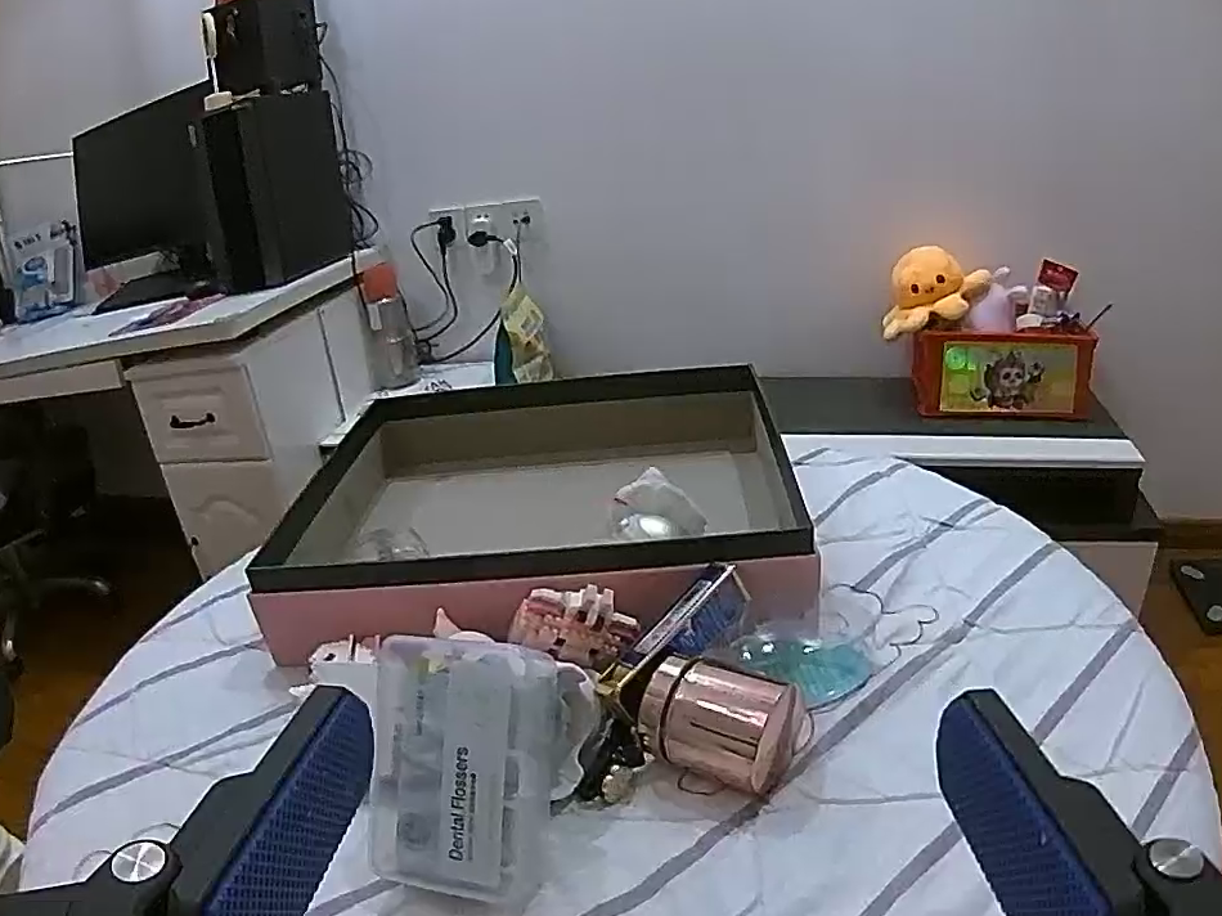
lens-to-copper cylinder distance ... 28.1 centimetres
the copper cylinder measured length ... 6.1 centimetres
width of the copper cylinder ... 4.1 centimetres
